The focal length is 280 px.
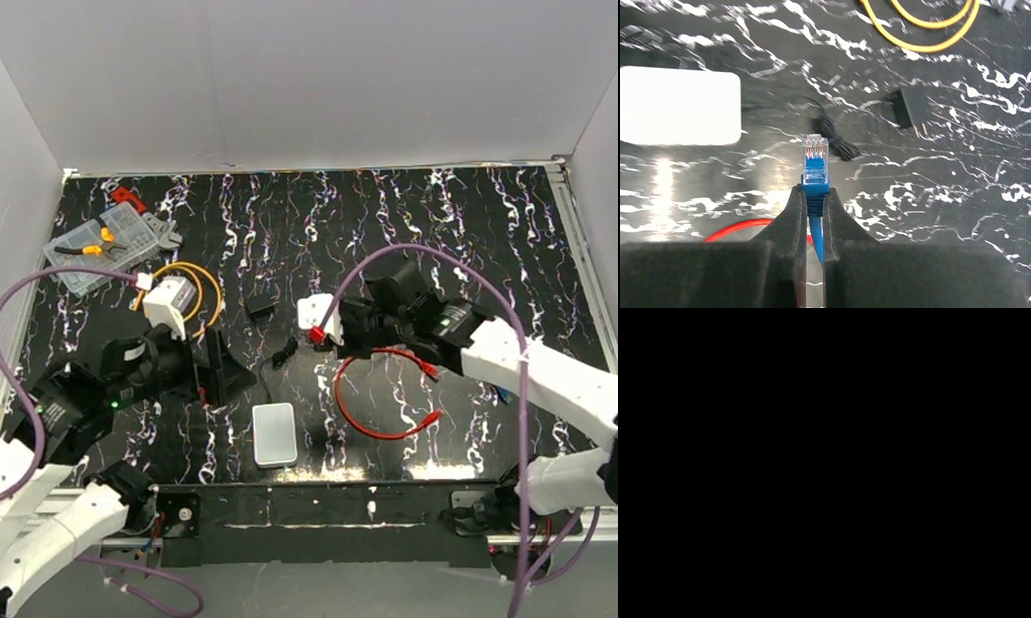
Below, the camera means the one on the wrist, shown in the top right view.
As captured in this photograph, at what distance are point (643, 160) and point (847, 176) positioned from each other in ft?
0.69

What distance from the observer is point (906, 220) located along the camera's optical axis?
0.35 m

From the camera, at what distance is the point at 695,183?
0.28 m

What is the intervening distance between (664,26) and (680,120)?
106 millimetres

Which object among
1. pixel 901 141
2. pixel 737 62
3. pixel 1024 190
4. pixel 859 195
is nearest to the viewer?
pixel 737 62

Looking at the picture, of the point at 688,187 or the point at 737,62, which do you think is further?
the point at 737,62

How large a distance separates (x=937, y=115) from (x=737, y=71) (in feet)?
0.85

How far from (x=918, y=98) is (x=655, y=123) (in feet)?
0.94

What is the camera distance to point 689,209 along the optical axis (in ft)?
0.89

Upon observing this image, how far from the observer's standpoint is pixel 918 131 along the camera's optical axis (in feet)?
1.19

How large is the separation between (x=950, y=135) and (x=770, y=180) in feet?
0.81

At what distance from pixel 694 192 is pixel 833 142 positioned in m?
0.15

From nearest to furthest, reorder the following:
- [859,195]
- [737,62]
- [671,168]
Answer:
[671,168]
[737,62]
[859,195]

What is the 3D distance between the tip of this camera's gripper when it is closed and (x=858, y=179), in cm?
19.0

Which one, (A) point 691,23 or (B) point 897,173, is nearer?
(A) point 691,23

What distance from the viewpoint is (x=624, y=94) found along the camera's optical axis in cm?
24.2

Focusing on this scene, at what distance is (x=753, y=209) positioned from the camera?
291mm

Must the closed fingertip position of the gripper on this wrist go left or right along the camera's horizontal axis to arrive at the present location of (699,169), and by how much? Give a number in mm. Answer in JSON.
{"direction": "left", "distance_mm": 117}

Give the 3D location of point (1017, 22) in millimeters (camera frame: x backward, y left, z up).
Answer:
(-440, -301, 206)

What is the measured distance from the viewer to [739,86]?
10.85 inches

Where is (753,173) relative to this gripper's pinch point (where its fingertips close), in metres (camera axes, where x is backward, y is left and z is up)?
(-0.145, 0.065, -0.001)

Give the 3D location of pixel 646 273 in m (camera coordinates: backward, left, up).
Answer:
(-0.031, 0.021, -0.014)

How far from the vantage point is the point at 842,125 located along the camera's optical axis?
0.33 m

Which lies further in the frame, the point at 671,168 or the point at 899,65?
the point at 899,65

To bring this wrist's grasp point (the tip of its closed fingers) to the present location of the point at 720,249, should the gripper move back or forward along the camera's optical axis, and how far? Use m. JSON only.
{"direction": "back", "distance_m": 0.116}

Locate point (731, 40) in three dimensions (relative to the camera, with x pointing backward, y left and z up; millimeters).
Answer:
(-299, 102, 123)

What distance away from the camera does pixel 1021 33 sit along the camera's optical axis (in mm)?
441
